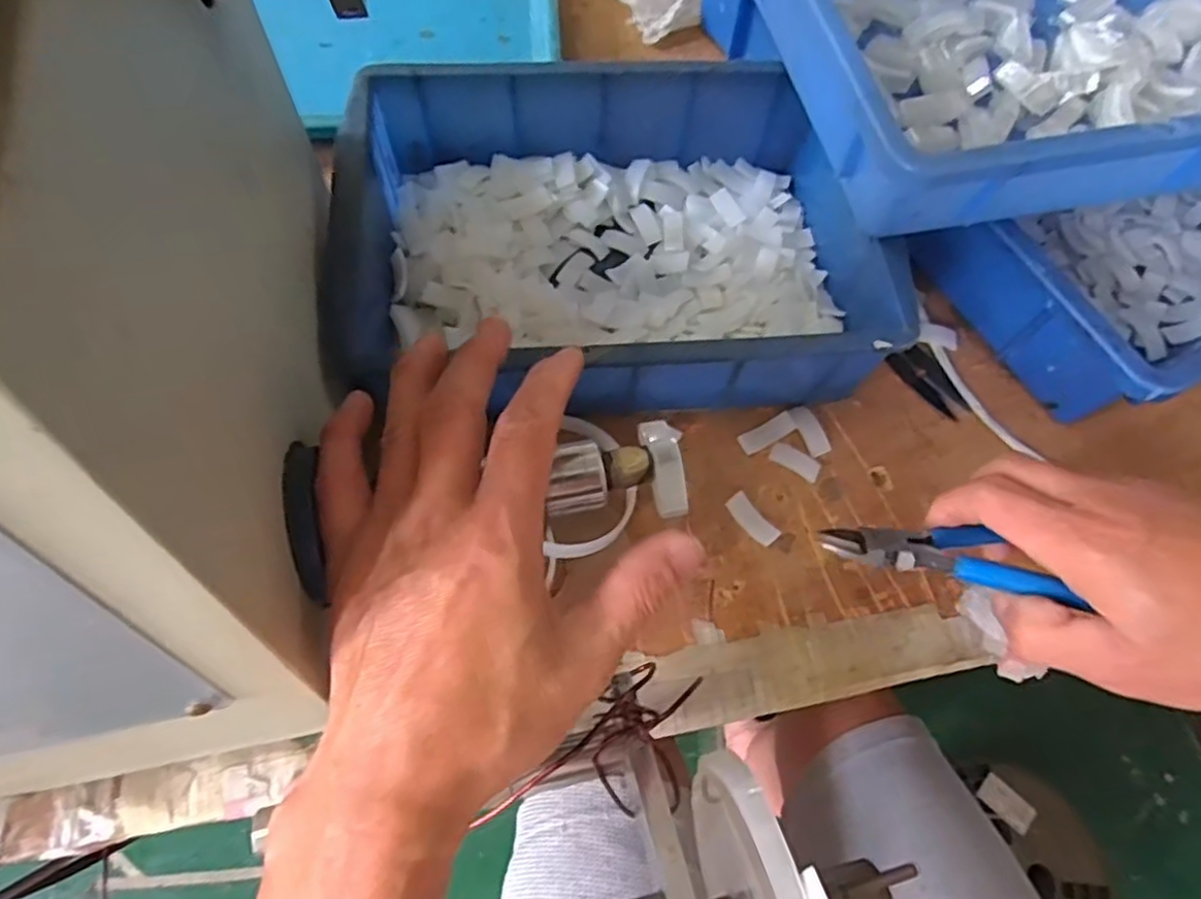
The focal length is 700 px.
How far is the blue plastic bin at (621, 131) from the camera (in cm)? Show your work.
Opposite edges: (323, 254), (904, 247)
True size ~ 33.9 cm
Apparent size = sqrt((904 - 323)**2 + (254 - 247)**2) = 581 px
Distance = focal length * true size / apparent size = 700 * 33.9 / 581 = 40.8 cm
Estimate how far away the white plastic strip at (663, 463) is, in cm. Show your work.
Opposite edges: (656, 420), (676, 518)
True size ~ 4.1 cm
Apparent size = sqrt((676 - 656)**2 + (518 - 420)**2) = 100 px
Distance = focal length * true size / apparent size = 700 * 4.1 / 100 = 28.7 cm
